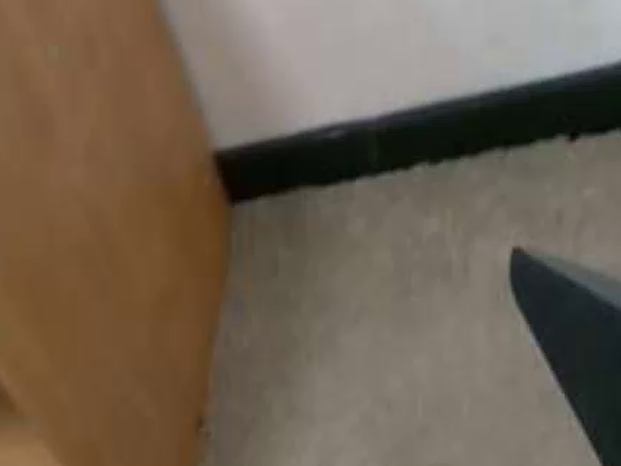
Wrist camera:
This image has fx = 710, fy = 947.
Based on this photo, what's the distance between point <136, 374> and point <246, 434>? In cm, please.
roughly 12.7 cm
Which is the more distant of point <611, 167> and point <136, 374>?
point <611, 167>
Guess how far point <188, 96> is from the lens. In cm, please.
roughly 65.6 cm
please estimate depth for point <246, 434>
In cm, please.
roughly 61.1 cm
Can you tell how far point <378, 130> is from the camera? In cm, please.
roughly 68.6 cm
